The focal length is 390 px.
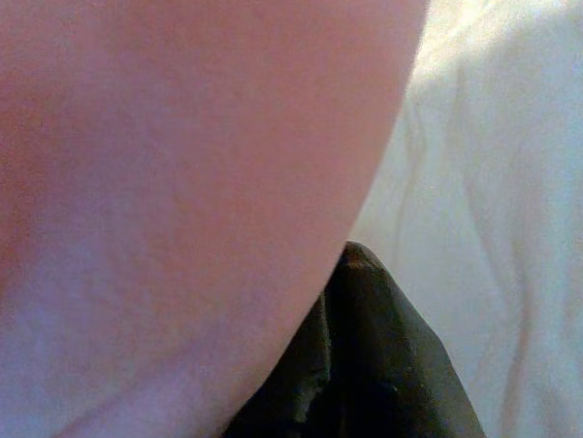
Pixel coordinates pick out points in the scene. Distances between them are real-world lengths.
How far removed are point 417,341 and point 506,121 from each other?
7.38 inches

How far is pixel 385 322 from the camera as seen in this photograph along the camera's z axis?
0.06 m

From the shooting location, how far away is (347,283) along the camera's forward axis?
0.07 meters

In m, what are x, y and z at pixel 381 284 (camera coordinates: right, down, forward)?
(0.016, 0.012, 0.070)

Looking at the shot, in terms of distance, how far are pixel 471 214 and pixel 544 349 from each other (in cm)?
7.2

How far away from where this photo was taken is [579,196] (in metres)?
0.16

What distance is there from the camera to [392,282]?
72 millimetres

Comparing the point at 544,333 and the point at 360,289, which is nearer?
the point at 360,289

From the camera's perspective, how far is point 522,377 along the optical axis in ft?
0.48

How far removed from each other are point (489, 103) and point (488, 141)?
27 millimetres

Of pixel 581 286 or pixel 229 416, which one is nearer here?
pixel 229 416

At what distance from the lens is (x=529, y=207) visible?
0.18m

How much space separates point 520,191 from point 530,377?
83 mm

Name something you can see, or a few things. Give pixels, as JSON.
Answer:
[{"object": "pink cloth", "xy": [177, 183]}]

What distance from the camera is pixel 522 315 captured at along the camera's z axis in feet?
0.51

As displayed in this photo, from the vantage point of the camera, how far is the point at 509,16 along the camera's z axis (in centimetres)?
24.0

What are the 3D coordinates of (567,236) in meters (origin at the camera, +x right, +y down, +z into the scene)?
(0.112, 0.007, 0.158)
